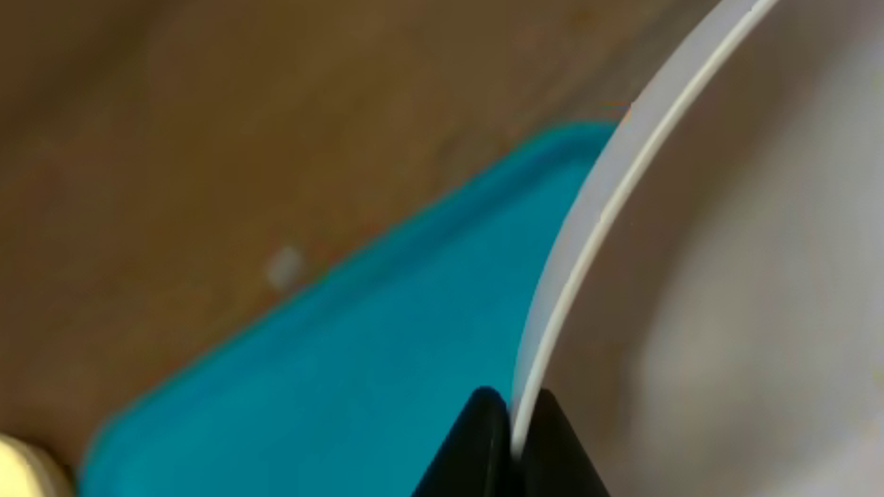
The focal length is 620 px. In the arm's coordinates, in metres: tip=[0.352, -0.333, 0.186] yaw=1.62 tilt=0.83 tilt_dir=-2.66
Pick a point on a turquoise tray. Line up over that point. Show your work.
Turquoise tray: pixel (323, 371)
Where the gripper would land: (692, 392)
Error right in the picture ≈ -0.203 m
Error up in the picture ≈ 0.008 m
Picture right, in the arm's axes = (cos(yaw), sin(yaw)) = (cos(1.62), sin(1.62)) = (-0.049, 0.999)
Picture up, in the arm's axes = (-sin(yaw), cos(yaw)) = (-0.999, -0.049)
Move = error right × picture right + error up × picture up = -0.203 × (-0.049, 0.999) + 0.008 × (-0.999, -0.049) = (0.002, -0.203) m
Target = tip + move = (0.352, -0.333) + (0.002, -0.203) = (0.354, -0.536) m
Distance to move = √(0.002² + (-0.203)²) = 0.203 m
Already lined up (within 0.02 m)? 0.203 ≥ 0.02, so no
